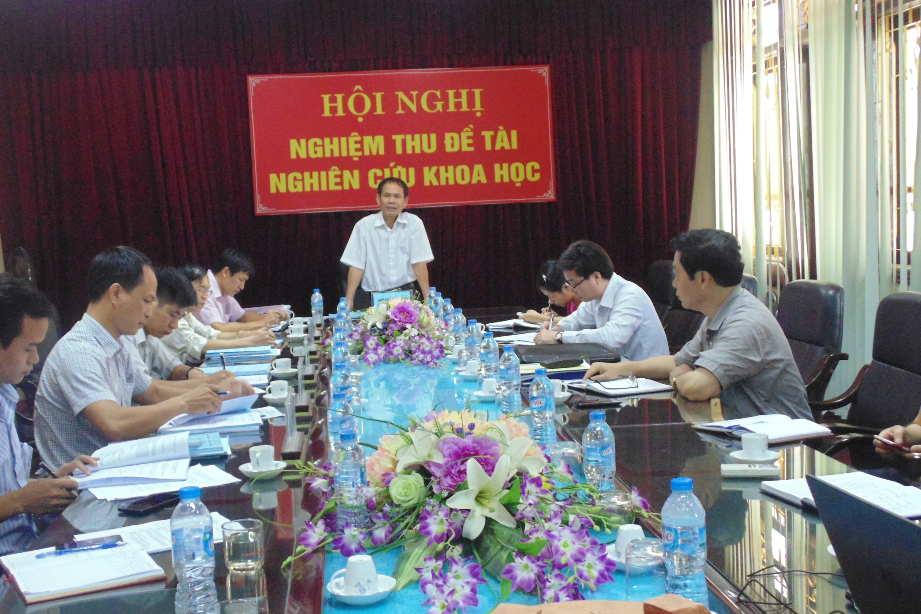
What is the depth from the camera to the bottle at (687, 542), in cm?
178.8
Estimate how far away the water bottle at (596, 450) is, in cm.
242.2
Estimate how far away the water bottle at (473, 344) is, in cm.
474.7
